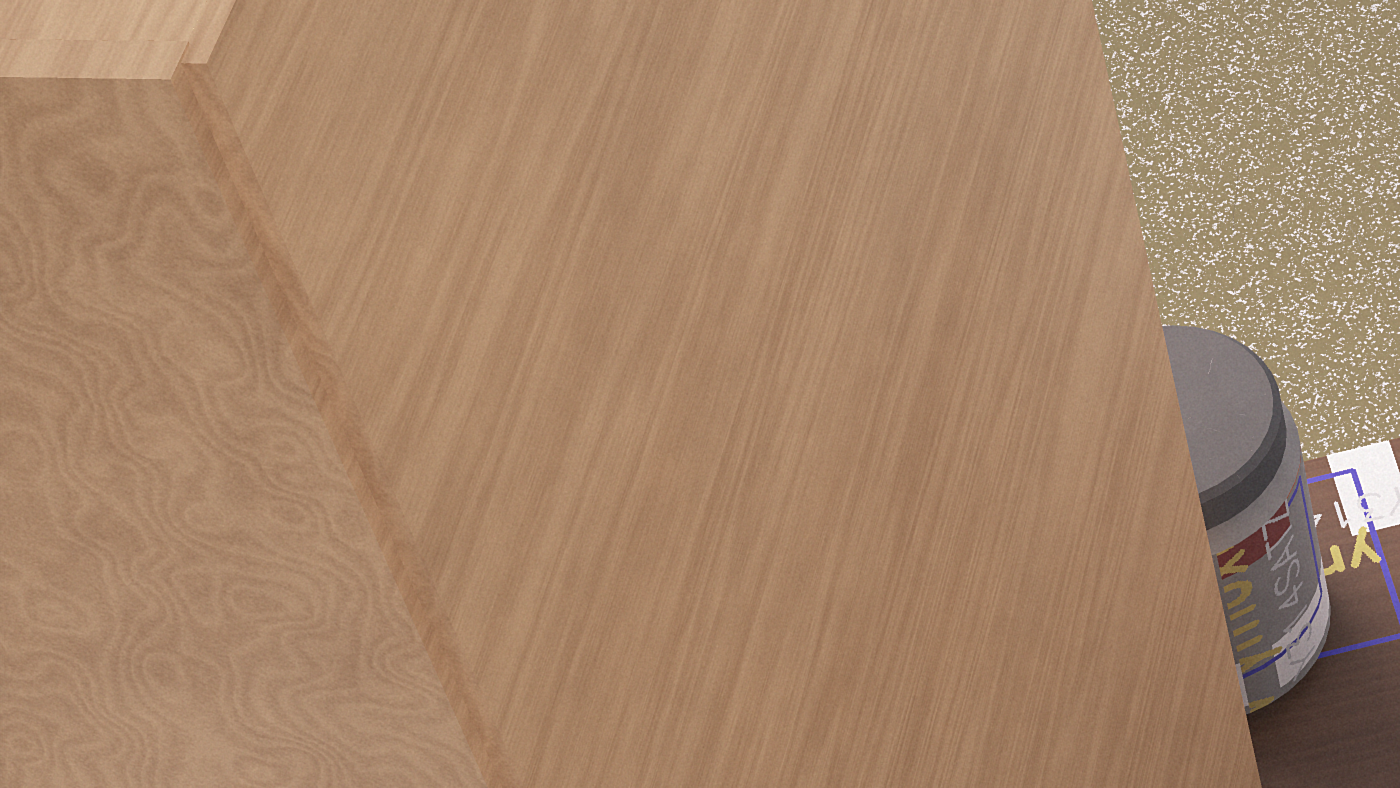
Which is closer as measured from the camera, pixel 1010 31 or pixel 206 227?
pixel 206 227

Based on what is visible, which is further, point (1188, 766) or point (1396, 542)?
point (1396, 542)

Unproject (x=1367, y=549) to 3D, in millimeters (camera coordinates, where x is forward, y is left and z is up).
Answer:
(1165, -193, -45)

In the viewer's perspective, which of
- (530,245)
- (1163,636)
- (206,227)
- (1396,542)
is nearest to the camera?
(206,227)

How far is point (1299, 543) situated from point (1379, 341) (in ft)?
3.511

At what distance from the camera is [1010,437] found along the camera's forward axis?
0.852 meters

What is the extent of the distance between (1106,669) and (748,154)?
28.9cm

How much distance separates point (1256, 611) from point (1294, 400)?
1051 millimetres

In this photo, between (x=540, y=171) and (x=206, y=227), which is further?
(x=540, y=171)

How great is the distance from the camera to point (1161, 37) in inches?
92.41

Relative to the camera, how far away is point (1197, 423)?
3.555 feet

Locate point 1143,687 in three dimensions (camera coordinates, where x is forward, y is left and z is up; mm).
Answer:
(976, -107, -71)

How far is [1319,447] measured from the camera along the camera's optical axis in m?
2.111

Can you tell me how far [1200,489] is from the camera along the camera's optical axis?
106.8 centimetres

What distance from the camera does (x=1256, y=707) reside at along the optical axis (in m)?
1.128

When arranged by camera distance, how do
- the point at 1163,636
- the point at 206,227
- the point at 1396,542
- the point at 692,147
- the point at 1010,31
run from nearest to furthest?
the point at 206,227
the point at 692,147
the point at 1010,31
the point at 1163,636
the point at 1396,542

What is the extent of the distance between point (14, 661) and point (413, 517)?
0.265 feet

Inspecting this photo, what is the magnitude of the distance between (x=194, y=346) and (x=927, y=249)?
0.281 meters

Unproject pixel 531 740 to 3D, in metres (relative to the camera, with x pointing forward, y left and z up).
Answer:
(0.602, 0.025, -0.052)

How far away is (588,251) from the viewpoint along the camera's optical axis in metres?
0.616

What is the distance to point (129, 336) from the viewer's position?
1.750ft

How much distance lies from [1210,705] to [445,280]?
522 millimetres

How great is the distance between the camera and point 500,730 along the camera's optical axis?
590 mm
